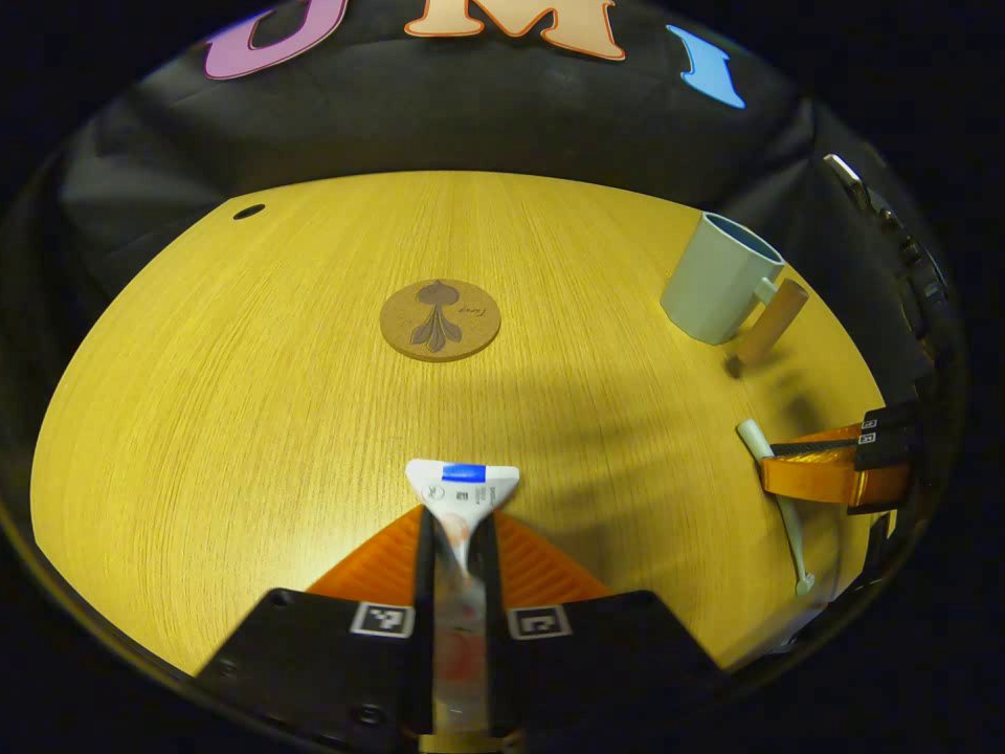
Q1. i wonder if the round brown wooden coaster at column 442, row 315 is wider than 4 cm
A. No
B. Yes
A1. B. Yes

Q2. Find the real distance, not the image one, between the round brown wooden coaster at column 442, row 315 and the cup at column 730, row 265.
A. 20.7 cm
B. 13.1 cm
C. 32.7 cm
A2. A. 20.7 cm

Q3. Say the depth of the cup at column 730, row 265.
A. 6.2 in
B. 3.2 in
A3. A. 6.2 in

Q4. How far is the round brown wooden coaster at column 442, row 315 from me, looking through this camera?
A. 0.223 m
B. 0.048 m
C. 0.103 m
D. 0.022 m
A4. A. 0.223 m

